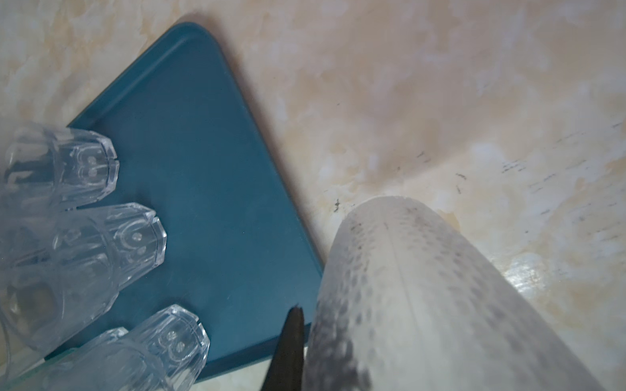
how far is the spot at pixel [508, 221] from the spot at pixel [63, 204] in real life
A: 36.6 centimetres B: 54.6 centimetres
A
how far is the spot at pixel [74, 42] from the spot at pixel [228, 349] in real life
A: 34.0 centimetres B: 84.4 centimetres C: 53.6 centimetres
A
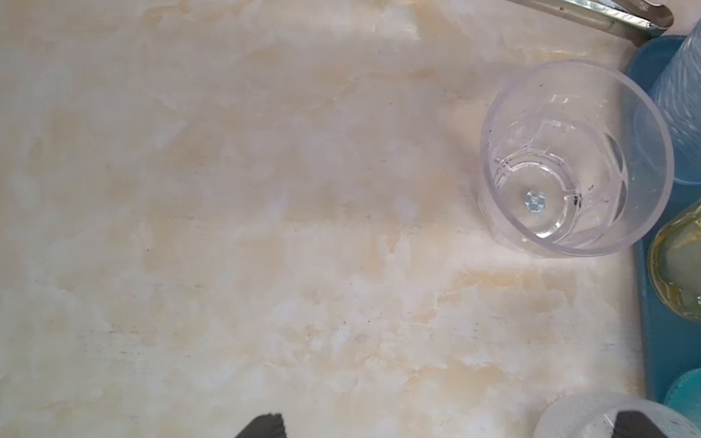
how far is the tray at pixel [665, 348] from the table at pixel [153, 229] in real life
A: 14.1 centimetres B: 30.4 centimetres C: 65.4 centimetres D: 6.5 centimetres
B
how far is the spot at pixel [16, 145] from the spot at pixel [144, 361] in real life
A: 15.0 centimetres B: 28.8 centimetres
A
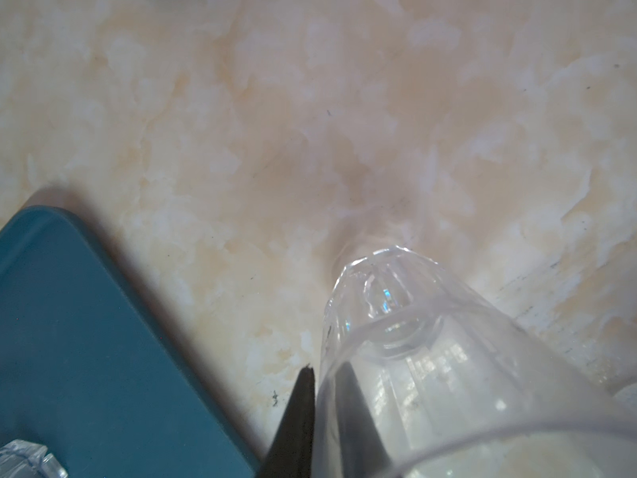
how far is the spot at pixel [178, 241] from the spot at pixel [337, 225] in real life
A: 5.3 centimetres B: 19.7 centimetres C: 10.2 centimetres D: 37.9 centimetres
C
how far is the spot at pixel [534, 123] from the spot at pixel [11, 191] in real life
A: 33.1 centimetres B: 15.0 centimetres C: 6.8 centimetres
A
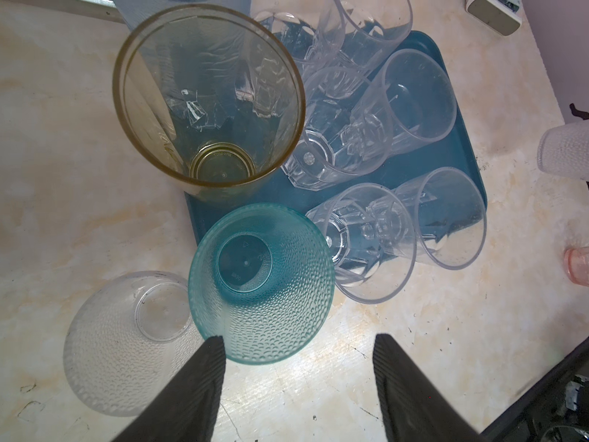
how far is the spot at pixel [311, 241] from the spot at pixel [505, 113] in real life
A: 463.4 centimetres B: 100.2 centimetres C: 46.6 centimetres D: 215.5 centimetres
C
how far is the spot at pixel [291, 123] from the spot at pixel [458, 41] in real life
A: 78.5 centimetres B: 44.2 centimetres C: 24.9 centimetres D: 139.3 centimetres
B
